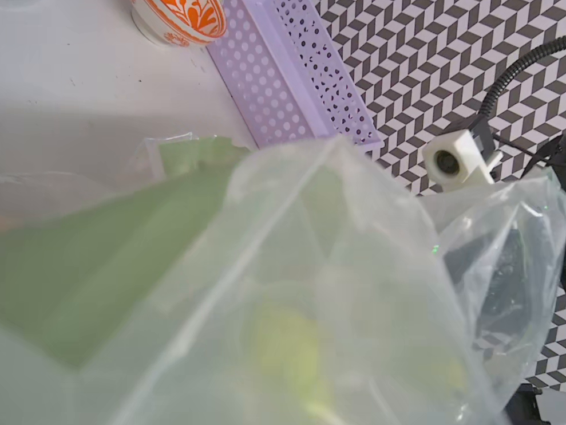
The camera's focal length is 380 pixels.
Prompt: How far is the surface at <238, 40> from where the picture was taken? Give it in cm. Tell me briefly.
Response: Roughly 46.8 centimetres.

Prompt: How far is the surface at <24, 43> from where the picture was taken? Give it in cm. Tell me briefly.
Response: Roughly 31.2 centimetres.

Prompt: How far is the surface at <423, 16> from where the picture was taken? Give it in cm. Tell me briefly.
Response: Roughly 69.4 centimetres.

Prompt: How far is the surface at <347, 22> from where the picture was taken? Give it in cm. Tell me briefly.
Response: Roughly 75.7 centimetres.

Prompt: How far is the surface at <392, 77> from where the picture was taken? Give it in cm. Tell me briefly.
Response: Roughly 73.2 centimetres.

